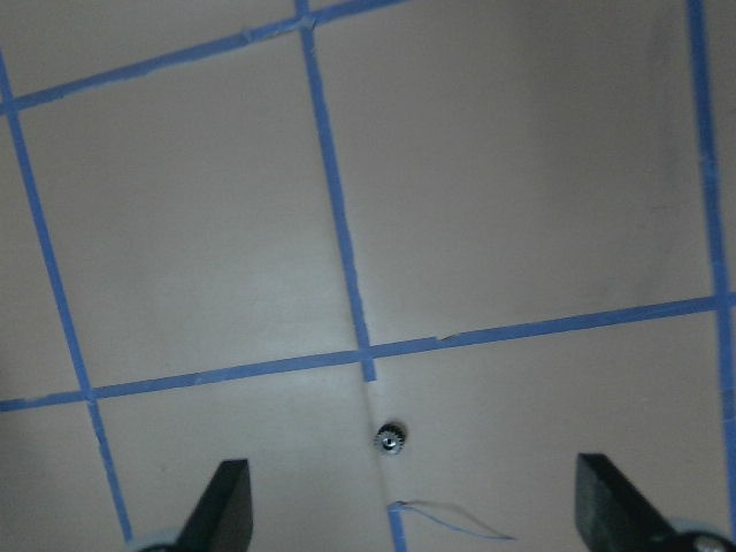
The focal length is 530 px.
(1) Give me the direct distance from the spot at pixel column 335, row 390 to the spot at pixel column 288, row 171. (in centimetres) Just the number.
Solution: 16.8
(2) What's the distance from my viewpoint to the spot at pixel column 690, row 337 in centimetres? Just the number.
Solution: 36.3
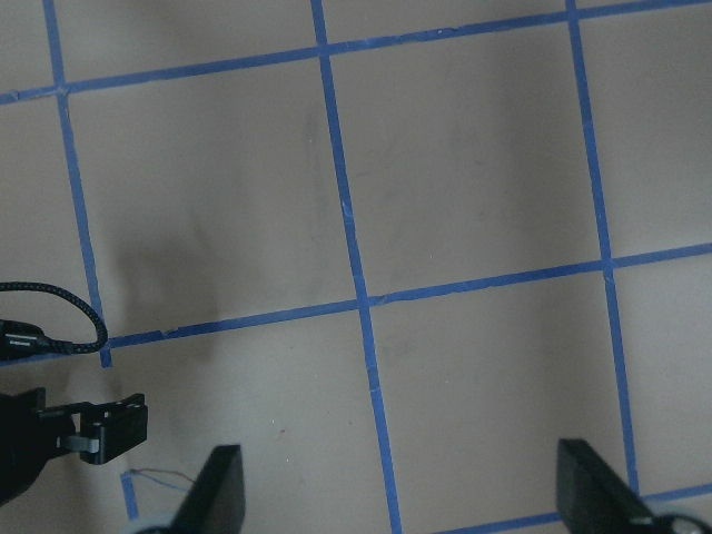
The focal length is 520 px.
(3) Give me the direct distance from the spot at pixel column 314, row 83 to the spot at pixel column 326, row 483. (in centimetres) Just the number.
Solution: 37.8
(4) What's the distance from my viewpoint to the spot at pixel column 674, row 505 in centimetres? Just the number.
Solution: 51.1
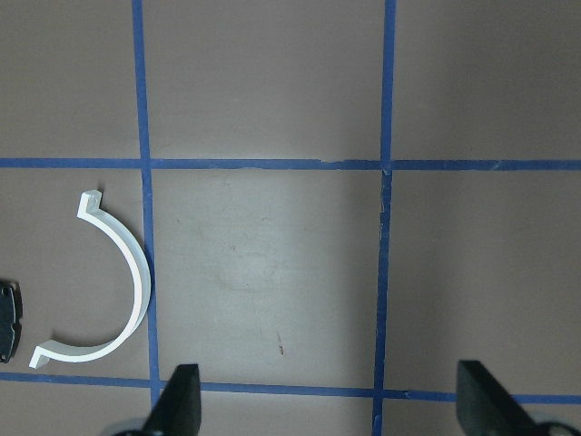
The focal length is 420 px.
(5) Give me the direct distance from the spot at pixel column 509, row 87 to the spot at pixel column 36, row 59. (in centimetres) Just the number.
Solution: 45.8
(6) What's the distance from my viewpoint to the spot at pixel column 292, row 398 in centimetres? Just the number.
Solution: 45.0
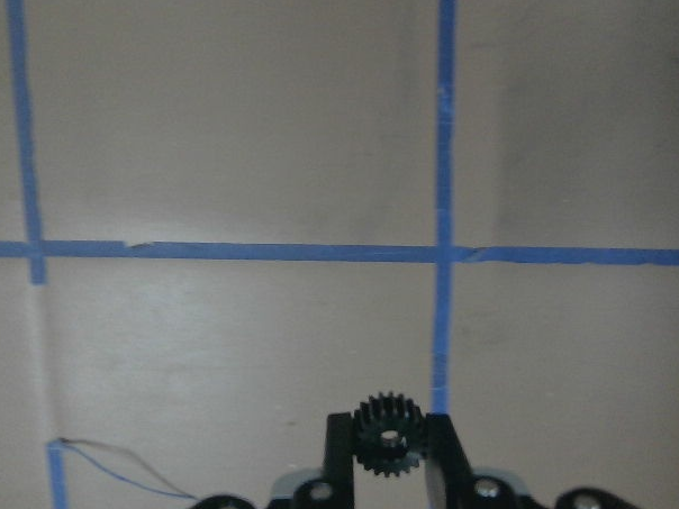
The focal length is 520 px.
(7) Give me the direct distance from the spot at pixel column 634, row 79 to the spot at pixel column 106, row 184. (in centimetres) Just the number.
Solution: 31.2
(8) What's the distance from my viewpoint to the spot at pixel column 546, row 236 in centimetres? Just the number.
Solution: 30.9
